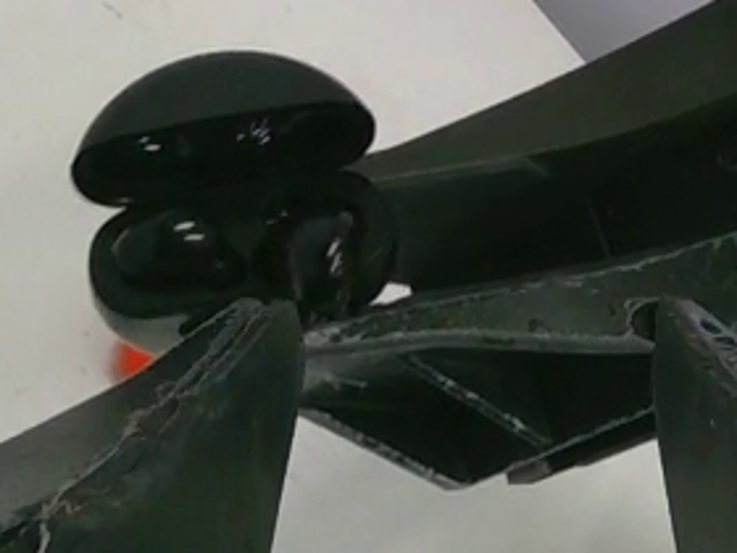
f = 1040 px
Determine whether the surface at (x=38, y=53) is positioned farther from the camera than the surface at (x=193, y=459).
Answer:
yes
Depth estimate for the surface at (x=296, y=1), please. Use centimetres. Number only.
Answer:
60.9
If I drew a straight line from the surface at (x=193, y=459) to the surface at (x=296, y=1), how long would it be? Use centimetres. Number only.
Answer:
53.7
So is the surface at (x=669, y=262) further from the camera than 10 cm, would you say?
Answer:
yes
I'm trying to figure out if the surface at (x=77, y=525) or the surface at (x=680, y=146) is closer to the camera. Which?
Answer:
surface at (x=77, y=525)
